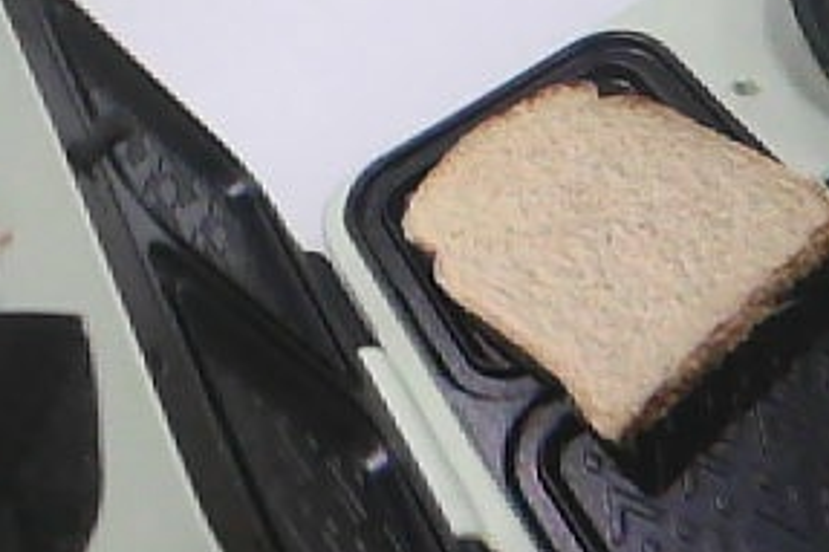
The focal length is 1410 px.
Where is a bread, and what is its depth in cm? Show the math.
Location: (622, 241)
Edges: (503, 338), (712, 130)
Apparent size = sqrt((712 - 503)**2 + (338 - 130)**2) = 295 px
Real size ~ 10.1 cm
Distance from the camera = focal length * real size / apparent size = 1410 * 10.1 / 295 = 48.3 cm
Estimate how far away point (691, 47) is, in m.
0.526
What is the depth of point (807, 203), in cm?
44.7
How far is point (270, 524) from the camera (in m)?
0.274
